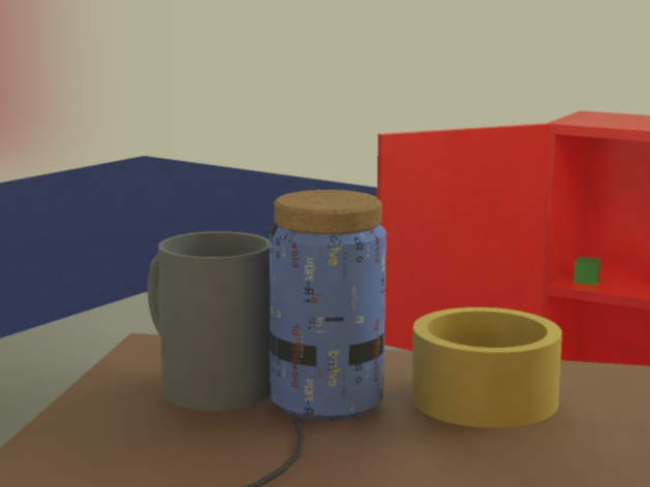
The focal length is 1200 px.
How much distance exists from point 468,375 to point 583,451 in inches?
3.17

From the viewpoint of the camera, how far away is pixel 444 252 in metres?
2.020

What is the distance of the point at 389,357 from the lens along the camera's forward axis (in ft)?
2.810

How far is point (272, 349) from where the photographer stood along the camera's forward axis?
29.51 inches

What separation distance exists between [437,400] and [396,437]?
42 mm

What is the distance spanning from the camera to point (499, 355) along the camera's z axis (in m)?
0.720

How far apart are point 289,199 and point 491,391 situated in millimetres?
168

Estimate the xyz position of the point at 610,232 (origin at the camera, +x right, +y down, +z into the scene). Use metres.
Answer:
(0.533, -0.020, 2.247)

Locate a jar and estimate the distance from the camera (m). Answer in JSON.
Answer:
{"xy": [327, 304], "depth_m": 0.717}

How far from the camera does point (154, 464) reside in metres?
0.678

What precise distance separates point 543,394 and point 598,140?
1.555m

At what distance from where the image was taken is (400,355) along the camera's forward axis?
2.824ft

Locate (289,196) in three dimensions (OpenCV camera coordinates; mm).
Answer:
(-22, -29, 747)

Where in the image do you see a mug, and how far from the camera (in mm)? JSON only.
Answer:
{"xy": [213, 319], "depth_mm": 743}

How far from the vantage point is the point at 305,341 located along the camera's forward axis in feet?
2.378

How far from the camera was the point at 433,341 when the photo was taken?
740 millimetres
